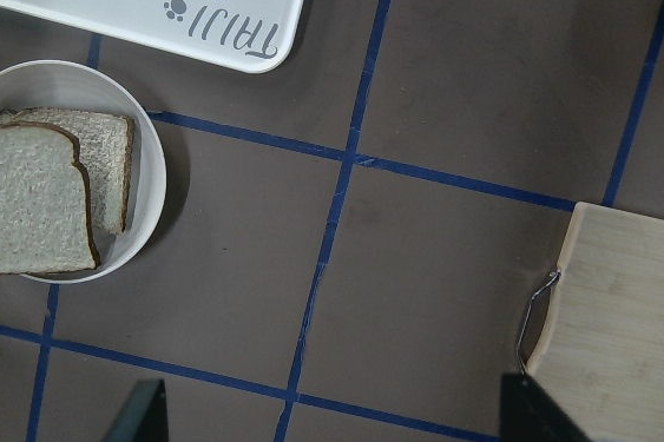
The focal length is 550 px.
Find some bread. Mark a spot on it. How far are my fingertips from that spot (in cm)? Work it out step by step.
Where the fingertips would meet: pixel (330, 392), depth ≈ 16.0 cm
Bread: pixel (25, 187), depth ≈ 46.8 cm
Forward = object depth - fingertip depth = 46.8 - 16.0 = 30.8 cm
Right of the fingertips ≈ -24.1 cm
Down from the fingertips ≈ -6.0 cm
Straight-line distance = √(forward² + right² + down²) = √(30.8² + (-24.1)² + (-6.0)²) = 39.6 cm
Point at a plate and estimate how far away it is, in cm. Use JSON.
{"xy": [33, 84], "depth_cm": 48.6}
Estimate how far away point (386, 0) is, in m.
0.476
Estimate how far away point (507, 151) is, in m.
0.491
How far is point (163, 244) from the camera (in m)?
0.516
